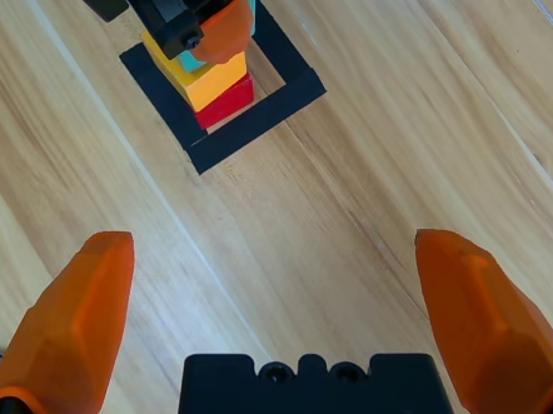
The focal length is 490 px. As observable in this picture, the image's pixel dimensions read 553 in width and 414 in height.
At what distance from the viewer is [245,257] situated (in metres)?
0.32

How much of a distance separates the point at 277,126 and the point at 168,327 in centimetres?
15.0

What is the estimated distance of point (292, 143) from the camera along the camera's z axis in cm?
33.0

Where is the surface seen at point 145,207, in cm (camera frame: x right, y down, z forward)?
(-8.7, 0.0, 32.3)

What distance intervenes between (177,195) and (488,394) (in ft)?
0.82

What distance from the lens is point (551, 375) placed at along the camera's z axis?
0.304ft

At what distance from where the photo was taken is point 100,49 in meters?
0.34

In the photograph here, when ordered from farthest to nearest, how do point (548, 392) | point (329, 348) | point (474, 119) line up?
point (474, 119)
point (329, 348)
point (548, 392)

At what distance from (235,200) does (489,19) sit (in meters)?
0.21

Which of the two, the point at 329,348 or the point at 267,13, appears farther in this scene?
the point at 267,13

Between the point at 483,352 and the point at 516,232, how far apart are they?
0.24 m

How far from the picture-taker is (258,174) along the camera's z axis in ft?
1.07

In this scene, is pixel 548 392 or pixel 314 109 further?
pixel 314 109

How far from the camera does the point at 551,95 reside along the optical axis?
13.17 inches

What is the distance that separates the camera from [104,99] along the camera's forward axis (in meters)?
0.33

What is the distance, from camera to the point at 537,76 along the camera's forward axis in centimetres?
33.6

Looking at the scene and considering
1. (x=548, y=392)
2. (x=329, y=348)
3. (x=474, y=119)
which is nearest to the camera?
(x=548, y=392)

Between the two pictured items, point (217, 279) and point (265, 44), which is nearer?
point (217, 279)

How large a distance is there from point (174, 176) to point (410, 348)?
0.19 metres

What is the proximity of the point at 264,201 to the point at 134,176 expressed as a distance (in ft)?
0.29

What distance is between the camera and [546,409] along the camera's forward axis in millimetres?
91

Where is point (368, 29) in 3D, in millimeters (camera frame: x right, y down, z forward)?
(62, -121, 340)

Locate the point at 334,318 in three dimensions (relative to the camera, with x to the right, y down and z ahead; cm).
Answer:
(3.7, 7.2, 31.5)
